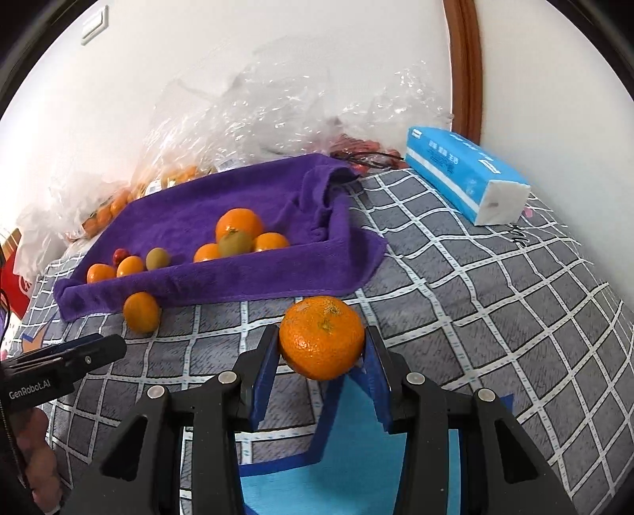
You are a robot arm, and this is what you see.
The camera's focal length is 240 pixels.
Does the mandarin located at (322, 338) stretch wider than 20 millimeters? Reply YES or NO. (Use None if it's out of view.)
YES

